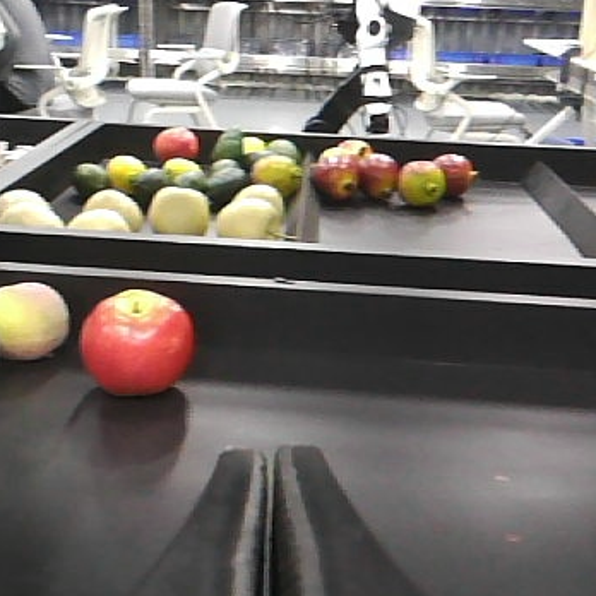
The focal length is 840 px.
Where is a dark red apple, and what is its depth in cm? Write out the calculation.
Pixel: (458, 170)
Edges: (450, 153), (464, 192)
Span in the image = sqrt((464 - 450)**2 + (192 - 153)**2) = 41 px
True span ~ 7.0 cm
Distance from the camera = focal length * true span / span in the image = 840 * 7.0 / 41 = 143.4 cm
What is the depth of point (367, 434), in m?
0.712
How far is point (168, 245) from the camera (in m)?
0.946
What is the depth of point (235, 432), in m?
0.705
